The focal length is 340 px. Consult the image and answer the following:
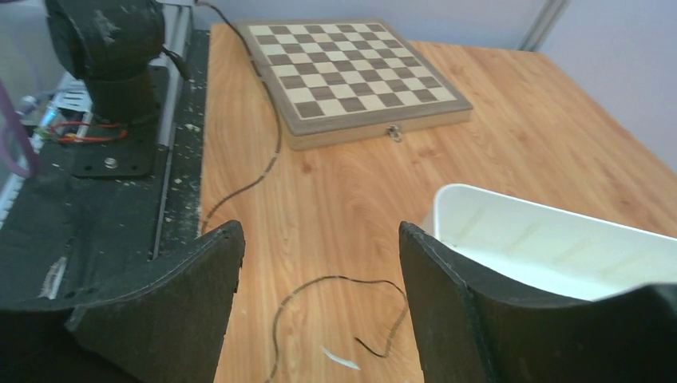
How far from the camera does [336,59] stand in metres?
0.52

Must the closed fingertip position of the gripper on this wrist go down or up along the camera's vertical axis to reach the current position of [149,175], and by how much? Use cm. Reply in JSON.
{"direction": "up", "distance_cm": 3.2}

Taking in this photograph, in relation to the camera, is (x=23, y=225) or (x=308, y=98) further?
(x=308, y=98)

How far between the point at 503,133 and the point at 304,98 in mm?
309

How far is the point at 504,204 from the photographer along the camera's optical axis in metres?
0.32

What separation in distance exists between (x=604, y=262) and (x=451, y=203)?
18.3 cm

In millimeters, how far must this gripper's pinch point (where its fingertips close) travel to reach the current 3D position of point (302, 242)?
188

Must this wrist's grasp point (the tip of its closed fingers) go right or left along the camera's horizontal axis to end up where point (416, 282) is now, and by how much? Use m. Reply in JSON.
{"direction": "right", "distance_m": 0.034}

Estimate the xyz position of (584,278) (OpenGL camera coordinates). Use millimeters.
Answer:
(267, -95, -362)

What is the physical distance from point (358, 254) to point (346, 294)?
0.146 feet

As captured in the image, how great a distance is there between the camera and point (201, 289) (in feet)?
0.33

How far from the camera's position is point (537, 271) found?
0.36m

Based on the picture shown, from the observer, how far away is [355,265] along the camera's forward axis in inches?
12.88

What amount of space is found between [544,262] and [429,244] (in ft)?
1.05

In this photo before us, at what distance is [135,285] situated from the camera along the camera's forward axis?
0.268 ft

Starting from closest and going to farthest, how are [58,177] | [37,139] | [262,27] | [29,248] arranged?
[29,248]
[58,177]
[37,139]
[262,27]

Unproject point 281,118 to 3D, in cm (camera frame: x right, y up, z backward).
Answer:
(-6.6, 8.8, -42.4)

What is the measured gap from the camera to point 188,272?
9.3 centimetres

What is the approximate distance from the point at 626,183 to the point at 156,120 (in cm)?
64.3

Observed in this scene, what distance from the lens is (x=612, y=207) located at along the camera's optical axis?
0.46m

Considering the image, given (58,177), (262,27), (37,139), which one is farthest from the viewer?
(262,27)

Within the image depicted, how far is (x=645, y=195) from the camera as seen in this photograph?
0.48 meters

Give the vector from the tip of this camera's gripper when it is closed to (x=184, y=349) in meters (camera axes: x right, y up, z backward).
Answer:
(-0.034, -0.024, 0.060)

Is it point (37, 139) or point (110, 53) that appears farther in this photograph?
point (37, 139)

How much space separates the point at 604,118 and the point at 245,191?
65.0 cm

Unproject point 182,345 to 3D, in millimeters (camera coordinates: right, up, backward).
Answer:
(-40, -41, -89)
